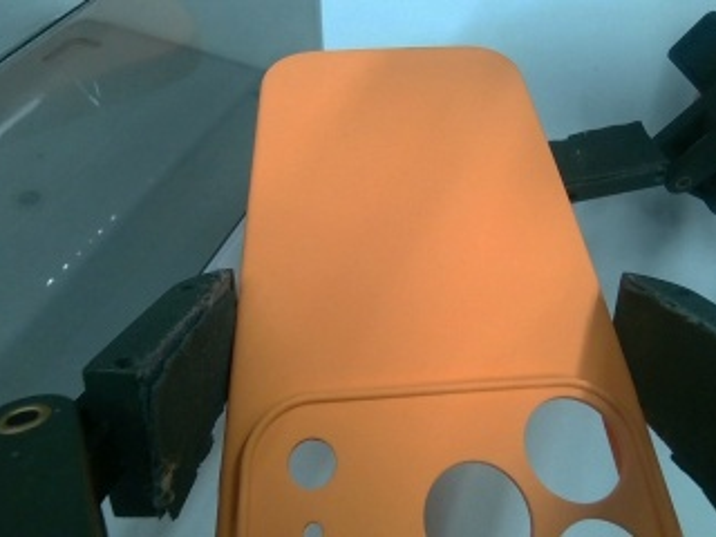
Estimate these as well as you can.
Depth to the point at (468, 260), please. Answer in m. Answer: approximately 0.093 m
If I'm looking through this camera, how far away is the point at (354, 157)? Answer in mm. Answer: approximately 110 mm
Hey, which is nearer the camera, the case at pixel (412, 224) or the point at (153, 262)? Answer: the case at pixel (412, 224)
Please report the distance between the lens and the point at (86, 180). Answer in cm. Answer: approximately 20.4 cm
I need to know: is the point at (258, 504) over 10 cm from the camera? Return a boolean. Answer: false
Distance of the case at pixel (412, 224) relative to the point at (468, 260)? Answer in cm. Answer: approximately 1.3 cm
